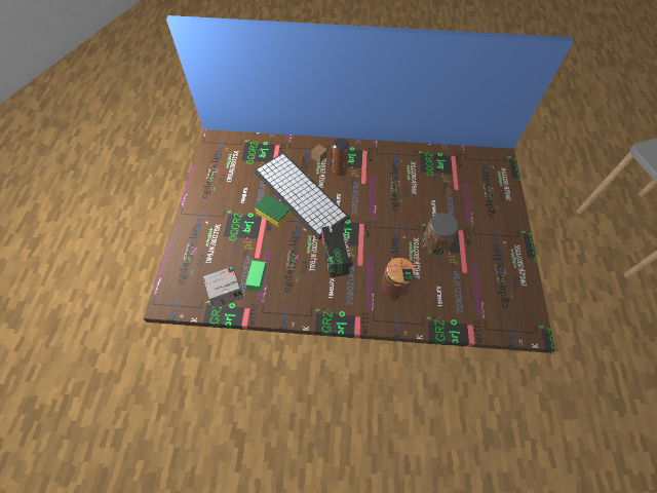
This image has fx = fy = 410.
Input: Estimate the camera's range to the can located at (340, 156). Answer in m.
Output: Close to 1.35 m.
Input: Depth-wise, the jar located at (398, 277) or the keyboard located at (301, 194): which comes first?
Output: the jar
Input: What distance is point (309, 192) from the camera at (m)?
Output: Around 1.38 m.
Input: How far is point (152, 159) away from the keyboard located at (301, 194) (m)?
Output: About 1.30 m, straight-line.
